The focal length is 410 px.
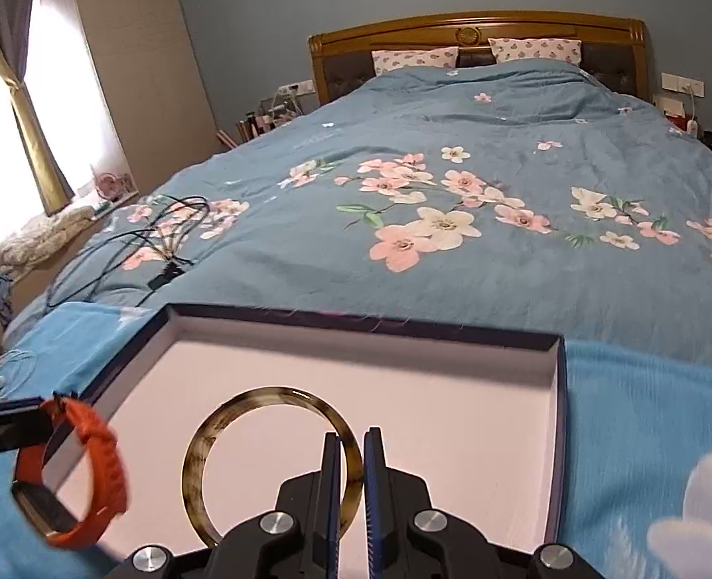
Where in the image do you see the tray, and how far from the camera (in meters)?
(559, 436), 0.160 meters

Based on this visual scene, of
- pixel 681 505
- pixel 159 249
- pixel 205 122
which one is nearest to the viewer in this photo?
pixel 681 505

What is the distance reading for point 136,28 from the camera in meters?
1.936

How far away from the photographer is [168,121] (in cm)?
234.6

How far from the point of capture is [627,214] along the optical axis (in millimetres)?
572

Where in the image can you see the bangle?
(274, 463)

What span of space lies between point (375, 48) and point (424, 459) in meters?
2.211

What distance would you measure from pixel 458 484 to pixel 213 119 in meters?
3.064

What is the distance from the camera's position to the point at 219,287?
1.682 feet

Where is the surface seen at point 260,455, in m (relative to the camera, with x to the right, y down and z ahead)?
(-0.053, 0.092, 0.209)

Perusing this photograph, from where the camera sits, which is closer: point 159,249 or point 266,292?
point 266,292

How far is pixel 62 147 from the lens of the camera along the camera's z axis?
1950 mm

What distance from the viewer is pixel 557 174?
0.732m

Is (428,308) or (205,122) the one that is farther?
(205,122)

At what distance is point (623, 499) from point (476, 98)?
1.548 metres

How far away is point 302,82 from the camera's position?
227.9 centimetres

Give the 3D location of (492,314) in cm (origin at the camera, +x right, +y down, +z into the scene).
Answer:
(13.5, 2.2, 39.0)

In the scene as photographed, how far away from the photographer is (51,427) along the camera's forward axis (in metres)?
0.140

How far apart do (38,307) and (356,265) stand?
2.769ft

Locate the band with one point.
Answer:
(88, 483)
